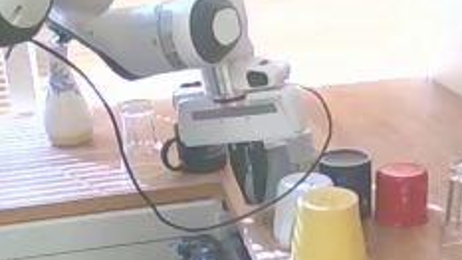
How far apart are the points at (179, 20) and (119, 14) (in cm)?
9.5
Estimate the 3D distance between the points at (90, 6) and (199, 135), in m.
0.379
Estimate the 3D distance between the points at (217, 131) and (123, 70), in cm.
17.7
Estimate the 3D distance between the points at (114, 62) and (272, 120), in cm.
23.4
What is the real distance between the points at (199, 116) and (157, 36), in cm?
18.8
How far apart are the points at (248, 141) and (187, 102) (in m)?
0.109
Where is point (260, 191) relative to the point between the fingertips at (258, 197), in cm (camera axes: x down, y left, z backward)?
-0.9, -0.3, 1.7
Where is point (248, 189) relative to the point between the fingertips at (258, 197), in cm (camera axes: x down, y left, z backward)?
-1.2, 1.5, 1.2
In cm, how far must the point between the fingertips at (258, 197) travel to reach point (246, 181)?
3.4
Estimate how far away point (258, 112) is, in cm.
109.9
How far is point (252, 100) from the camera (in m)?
1.092
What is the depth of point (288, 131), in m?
1.090
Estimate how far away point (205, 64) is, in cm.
99.7
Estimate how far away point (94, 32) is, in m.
0.953
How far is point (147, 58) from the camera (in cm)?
100.4
